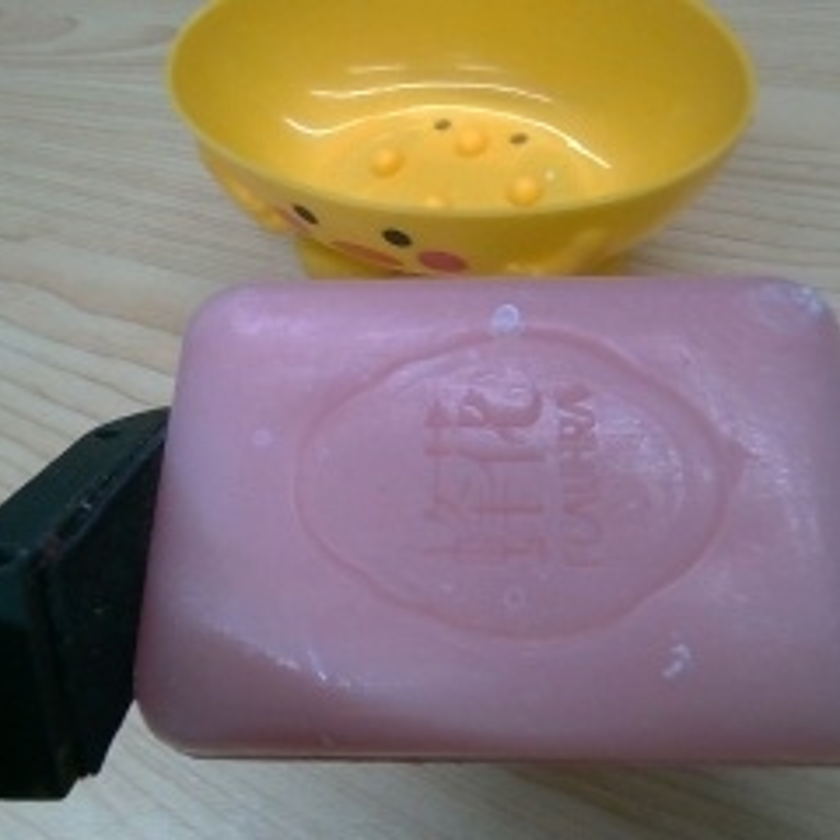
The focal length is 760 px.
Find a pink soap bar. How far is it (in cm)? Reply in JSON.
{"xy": [516, 530], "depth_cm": 7.4}
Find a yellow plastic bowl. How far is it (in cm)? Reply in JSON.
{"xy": [449, 134], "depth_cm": 18.4}
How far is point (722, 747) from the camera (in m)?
0.069
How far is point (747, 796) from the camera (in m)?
0.133
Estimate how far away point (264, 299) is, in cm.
8.6
